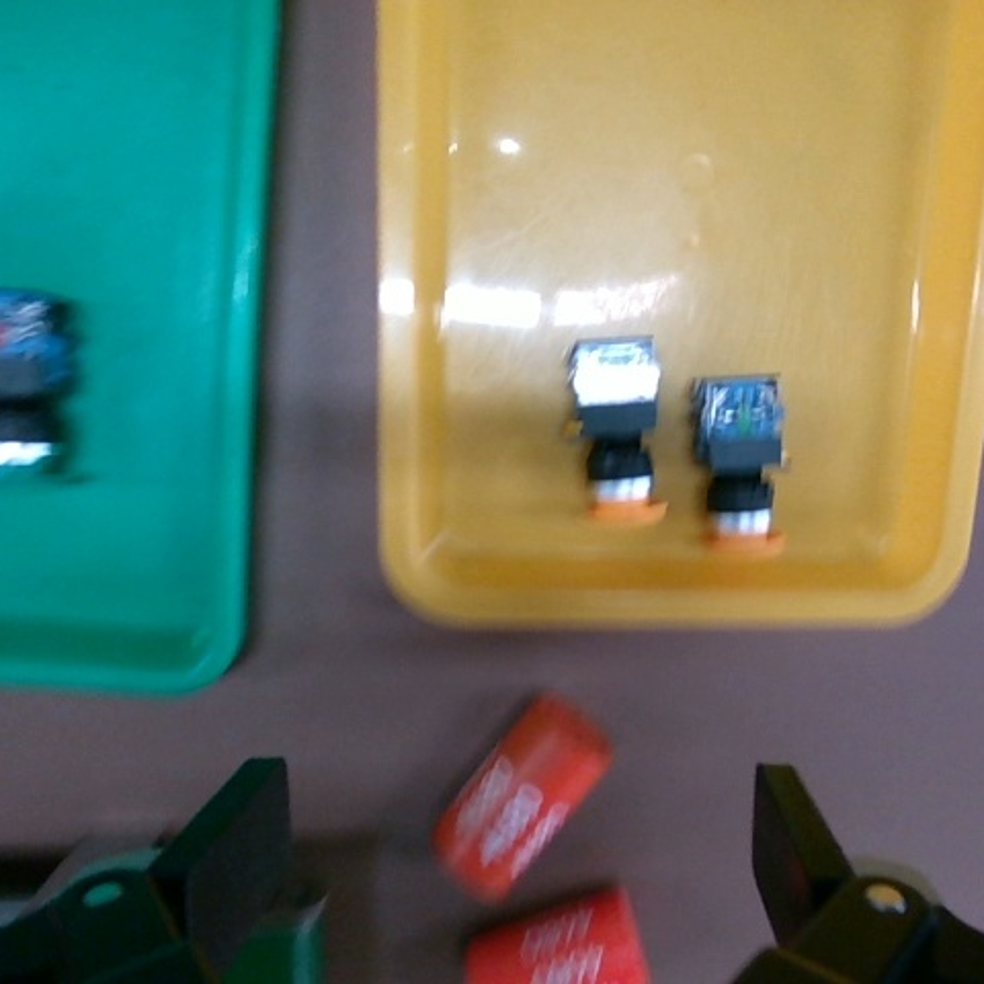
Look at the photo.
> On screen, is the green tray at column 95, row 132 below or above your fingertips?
above
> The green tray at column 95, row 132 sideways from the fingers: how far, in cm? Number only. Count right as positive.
-18.5
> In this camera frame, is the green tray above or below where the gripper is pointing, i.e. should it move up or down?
up
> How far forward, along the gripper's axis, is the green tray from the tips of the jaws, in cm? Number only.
18.0
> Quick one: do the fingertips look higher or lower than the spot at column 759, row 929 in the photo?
higher
